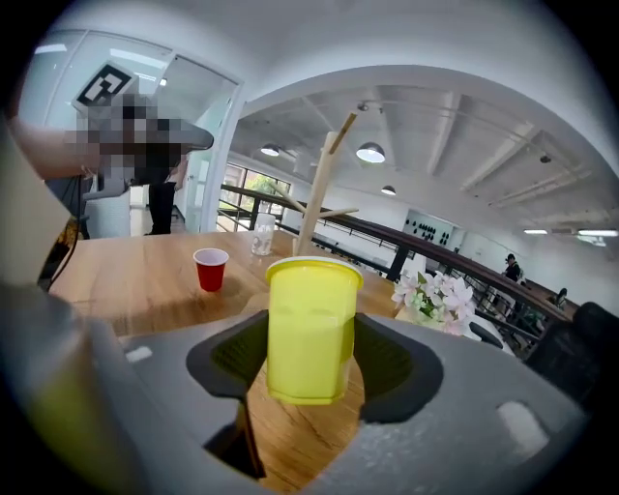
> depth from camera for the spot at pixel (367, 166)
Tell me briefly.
Roughly 19 feet.
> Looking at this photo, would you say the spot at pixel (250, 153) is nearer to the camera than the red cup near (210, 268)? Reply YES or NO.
NO
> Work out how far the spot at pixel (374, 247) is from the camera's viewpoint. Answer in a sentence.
It's 21 feet away.
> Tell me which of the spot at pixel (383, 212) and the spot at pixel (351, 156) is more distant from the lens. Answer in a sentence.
The more distant is the spot at pixel (383, 212).
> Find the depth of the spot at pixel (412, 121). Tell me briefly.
About 8 feet from the camera.
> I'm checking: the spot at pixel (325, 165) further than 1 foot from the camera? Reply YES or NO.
NO
